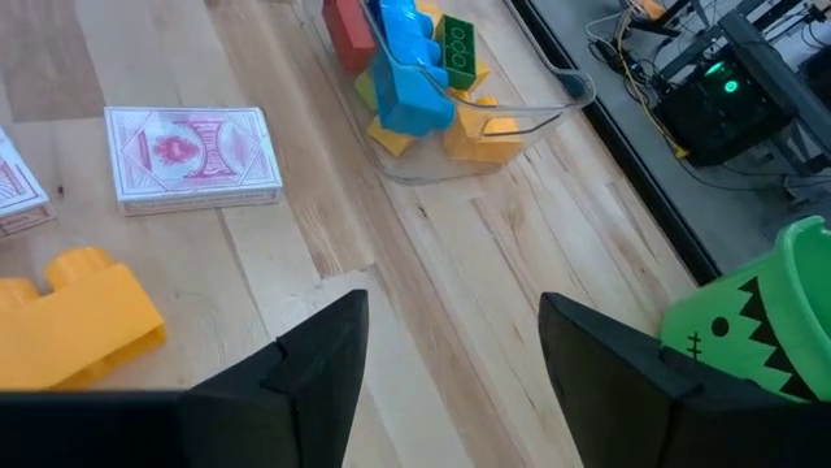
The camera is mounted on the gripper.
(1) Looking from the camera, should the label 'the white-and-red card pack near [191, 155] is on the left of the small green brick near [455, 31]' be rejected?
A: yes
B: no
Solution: B
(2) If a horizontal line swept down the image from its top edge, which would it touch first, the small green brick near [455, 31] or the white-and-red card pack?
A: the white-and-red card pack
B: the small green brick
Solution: B
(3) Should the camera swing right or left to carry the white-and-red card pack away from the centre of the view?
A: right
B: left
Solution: A
